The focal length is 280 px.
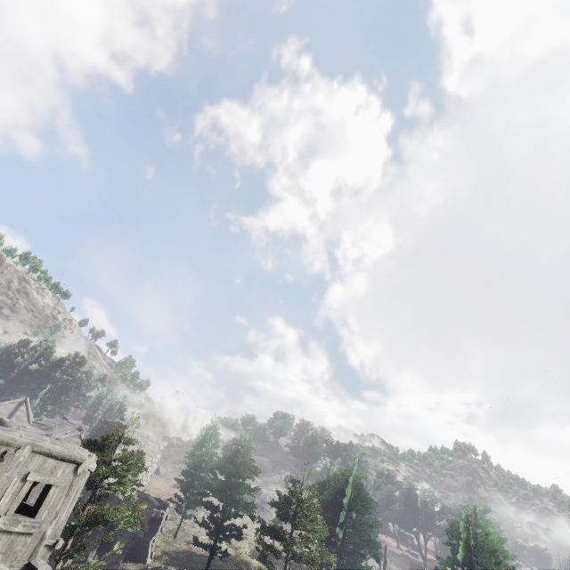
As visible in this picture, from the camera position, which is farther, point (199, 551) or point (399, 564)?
point (399, 564)

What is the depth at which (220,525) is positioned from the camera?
917 inches

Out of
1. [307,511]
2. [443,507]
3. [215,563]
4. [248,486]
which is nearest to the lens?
[307,511]

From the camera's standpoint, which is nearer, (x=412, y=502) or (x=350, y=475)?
(x=350, y=475)

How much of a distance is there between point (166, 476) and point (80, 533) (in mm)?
53270

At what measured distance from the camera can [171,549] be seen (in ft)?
90.1

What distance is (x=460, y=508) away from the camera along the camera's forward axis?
59938 mm

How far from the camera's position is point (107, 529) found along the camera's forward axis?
23.2m

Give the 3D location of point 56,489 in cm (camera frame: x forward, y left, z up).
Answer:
(967, 775, -694)

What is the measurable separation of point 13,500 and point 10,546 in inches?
49.4

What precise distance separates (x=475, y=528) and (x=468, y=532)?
751 mm

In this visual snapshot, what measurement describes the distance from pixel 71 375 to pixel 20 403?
48.9ft

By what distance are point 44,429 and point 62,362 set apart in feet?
85.9

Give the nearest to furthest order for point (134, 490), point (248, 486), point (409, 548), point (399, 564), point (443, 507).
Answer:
1. point (134, 490)
2. point (248, 486)
3. point (399, 564)
4. point (443, 507)
5. point (409, 548)

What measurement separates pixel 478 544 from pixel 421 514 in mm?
47213

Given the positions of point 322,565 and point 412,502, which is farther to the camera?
point 412,502

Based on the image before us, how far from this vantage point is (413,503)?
60.2 meters

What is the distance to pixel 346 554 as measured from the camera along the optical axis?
24.2m

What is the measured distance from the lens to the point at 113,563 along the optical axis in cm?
2145

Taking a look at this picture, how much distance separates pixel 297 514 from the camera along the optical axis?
19.5 meters

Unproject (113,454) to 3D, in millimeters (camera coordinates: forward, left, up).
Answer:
(16359, 9841, -9739)

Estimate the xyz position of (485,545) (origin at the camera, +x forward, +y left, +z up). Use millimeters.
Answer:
(20250, -14270, -18510)

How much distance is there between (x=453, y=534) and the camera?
2175cm
